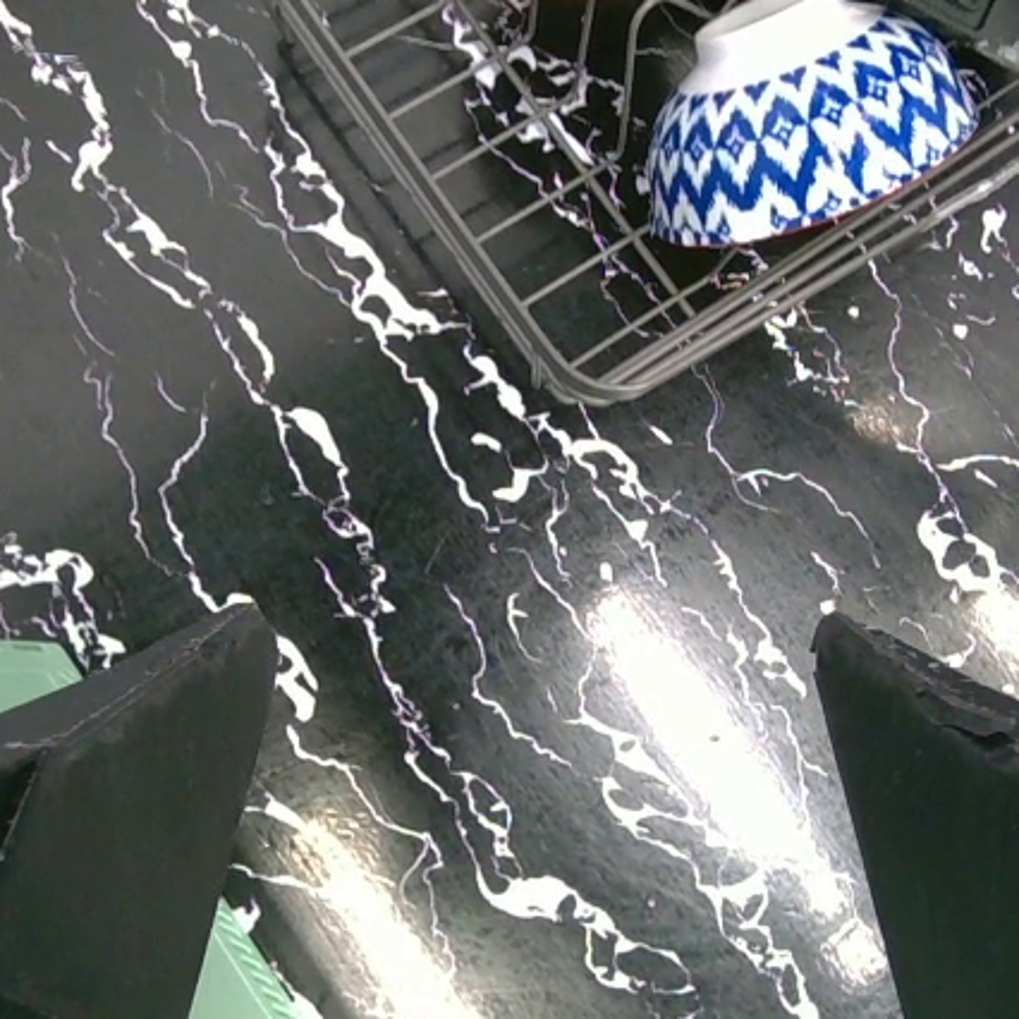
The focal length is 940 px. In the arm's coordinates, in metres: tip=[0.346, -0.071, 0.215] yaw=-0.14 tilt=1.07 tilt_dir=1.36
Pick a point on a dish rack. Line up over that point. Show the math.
Dish rack: pixel (491, 111)
Where the gripper would land: (479, 675)
Offset right in the picture ≈ -0.002 m
Offset up in the picture ≈ 0.231 m
Picture right, in the arm's axes = (cos(yaw), sin(yaw)) = (cos(-0.14), sin(-0.14)) = (0.990, -0.140)
Picture up, in the arm's axes = (-sin(yaw), cos(yaw)) = (0.140, 0.990)
Move = offset right · picture right + offset up · picture up = -0.002 · (0.990, -0.140) + 0.231 · (0.140, 0.990) = (0.030, 0.229) m
Goal = tip + move = (0.346, -0.071) + (0.030, 0.229) = (0.376, 0.158) m
Length of the move = √(0.030² + 0.229²) = 0.231 m
Lined up to begin with (within 0.02 m)? 0.231 ≥ 0.02, so no
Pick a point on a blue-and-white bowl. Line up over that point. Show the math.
Blue-and-white bowl: pixel (821, 99)
Where the gripper would land: (479, 675)
Offset right in the picture ≈ 0.094 m
Offset up in the picture ≈ 0.173 m
Picture right, in the arm's axes = (cos(yaw), sin(yaw)) = (cos(-0.14), sin(-0.14)) = (0.990, -0.140)
Picture up, in the arm's axes = (-sin(yaw), cos(yaw)) = (0.140, 0.990)
Move = offset right · picture right + offset up · picture up = 0.094 · (0.990, -0.140) + 0.173 · (0.140, 0.990) = (0.117, 0.158) m
Goal = tip + move = (0.346, -0.071) + (0.117, 0.158) = (0.463, 0.087) m
Length of the move = √(0.117² + 0.158²) = 0.197 m
Lined up to begin with (within 0.02 m)? 0.197 ≥ 0.02, so no
